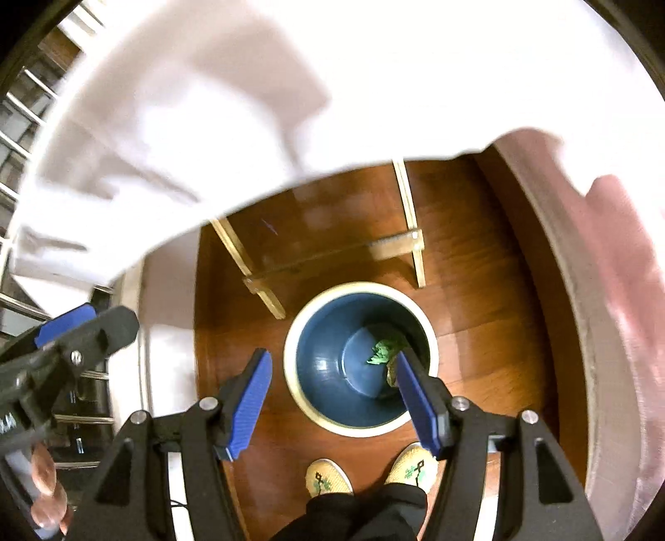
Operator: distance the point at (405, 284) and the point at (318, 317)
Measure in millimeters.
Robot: ~283 mm
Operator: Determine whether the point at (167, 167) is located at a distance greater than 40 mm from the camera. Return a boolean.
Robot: True
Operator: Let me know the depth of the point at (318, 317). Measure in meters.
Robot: ~0.437 m
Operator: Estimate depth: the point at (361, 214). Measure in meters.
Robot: ~0.723 m
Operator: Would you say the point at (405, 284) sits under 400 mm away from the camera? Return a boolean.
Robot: False
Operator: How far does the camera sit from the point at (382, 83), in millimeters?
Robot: ~84 mm
